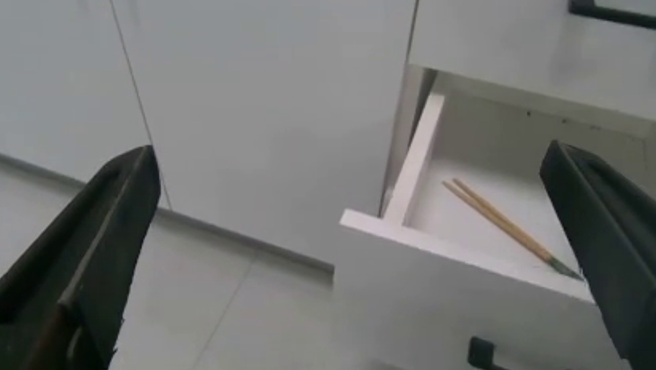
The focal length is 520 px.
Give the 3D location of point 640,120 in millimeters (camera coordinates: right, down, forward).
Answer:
(445, -92, 754)

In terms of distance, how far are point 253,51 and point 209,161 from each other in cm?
24.9

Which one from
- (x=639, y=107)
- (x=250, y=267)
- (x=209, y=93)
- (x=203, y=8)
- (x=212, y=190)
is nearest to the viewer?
(x=639, y=107)

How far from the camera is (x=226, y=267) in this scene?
1.027 metres

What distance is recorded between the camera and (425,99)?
662mm

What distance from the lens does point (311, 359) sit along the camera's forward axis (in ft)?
3.001

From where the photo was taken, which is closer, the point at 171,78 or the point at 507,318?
the point at 507,318

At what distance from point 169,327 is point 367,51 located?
63.2 centimetres

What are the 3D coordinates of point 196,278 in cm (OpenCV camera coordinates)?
(-25.9, 18.0, 100.9)

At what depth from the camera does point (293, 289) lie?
100.0 centimetres

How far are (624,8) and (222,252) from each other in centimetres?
80.6

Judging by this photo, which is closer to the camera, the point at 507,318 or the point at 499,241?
the point at 507,318

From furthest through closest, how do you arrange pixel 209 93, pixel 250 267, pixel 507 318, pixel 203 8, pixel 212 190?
pixel 250 267 → pixel 212 190 → pixel 209 93 → pixel 203 8 → pixel 507 318

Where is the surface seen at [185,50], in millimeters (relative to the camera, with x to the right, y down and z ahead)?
(-191, -178, 685)

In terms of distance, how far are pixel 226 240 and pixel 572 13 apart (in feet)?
2.557

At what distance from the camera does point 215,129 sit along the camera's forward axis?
2.553 ft

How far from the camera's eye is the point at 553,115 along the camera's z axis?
804 mm

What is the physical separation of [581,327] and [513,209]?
0.913 feet

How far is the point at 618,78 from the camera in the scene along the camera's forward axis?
1.709ft

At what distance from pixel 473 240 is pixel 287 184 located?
11.93 inches

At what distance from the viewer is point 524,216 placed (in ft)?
2.215

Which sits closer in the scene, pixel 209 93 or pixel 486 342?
pixel 486 342

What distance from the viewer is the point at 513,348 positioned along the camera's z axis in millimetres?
470
